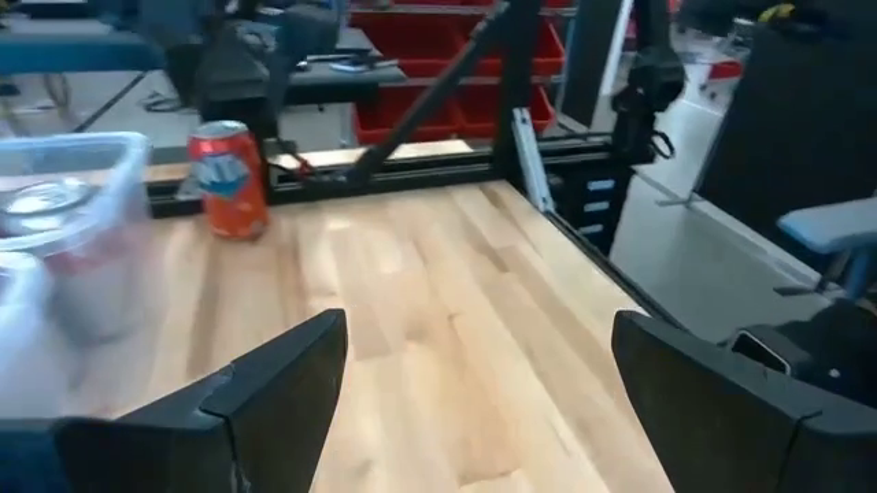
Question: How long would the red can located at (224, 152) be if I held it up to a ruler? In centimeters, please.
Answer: It's 12.9 cm long.

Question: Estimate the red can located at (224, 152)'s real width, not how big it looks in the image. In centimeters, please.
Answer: My estimate is 6.3 cm.

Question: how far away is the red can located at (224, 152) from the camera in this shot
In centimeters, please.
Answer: 45.0 cm from the camera.

